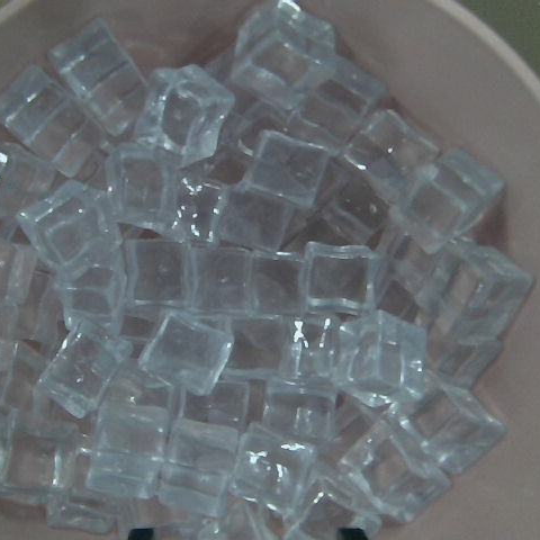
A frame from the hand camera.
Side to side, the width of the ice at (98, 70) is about 21 mm.
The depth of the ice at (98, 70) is 160 mm.
